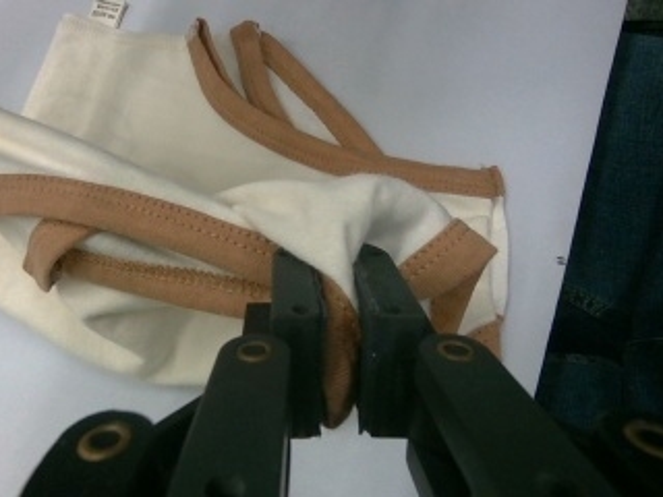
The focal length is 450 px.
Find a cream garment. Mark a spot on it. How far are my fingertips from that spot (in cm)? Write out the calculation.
Where the fingertips would meet: pixel (327, 278), depth ≈ 11.4 cm
Cream garment: pixel (7, 172), depth ≈ 12.8 cm
Ahead = object depth - fingertip depth = 12.8 - 11.4 = 1.4 cm
Right of the fingertips ≈ -9.1 cm
Down from the fingertips ≈ -2.9 cm
Distance = √(ahead² + right² + down²) = √(1.4² + (-9.1)² + (-2.9)²) = 9.7 cm
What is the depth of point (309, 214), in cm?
10.6
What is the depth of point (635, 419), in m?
0.06
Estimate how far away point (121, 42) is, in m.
0.23
